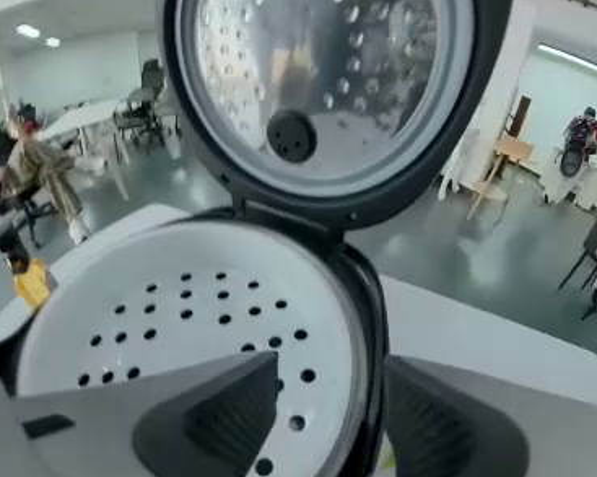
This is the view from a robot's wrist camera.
Which one's nearer, the point at (x=428, y=93) or the point at (x=114, y=188)? Tell me briefly.
I'd say the point at (x=428, y=93).
Estimate, in the real 3D scene, the distance from the point at (x=402, y=223) to the point at (x=192, y=204). Tell me briefly.
Around 1.84 meters.
In terms of distance to the camera, which is greater: the point at (x=192, y=204) or the point at (x=457, y=246)? Tell me briefly.
The farther one is the point at (x=192, y=204).
In this picture, how far from the camera is the point at (x=166, y=183)? Tell me briefly.
Roughly 2.45 meters.
